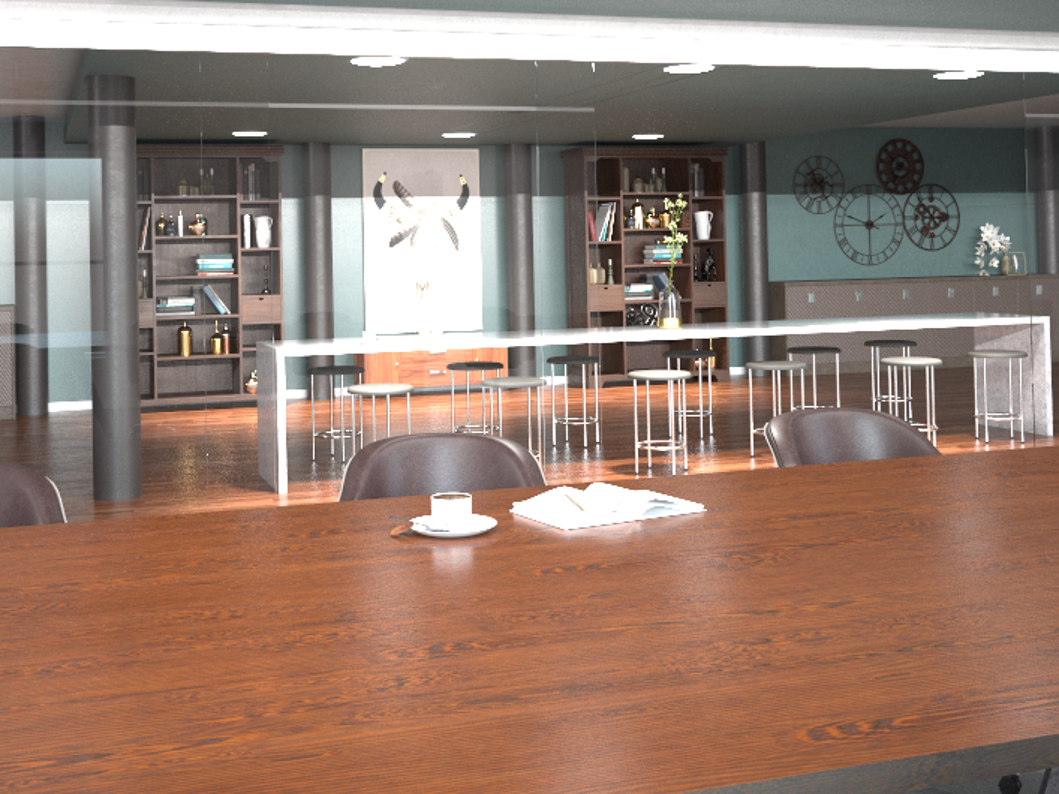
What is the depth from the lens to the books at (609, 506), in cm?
228.0
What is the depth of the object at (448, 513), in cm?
214.6
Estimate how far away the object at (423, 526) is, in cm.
213.8
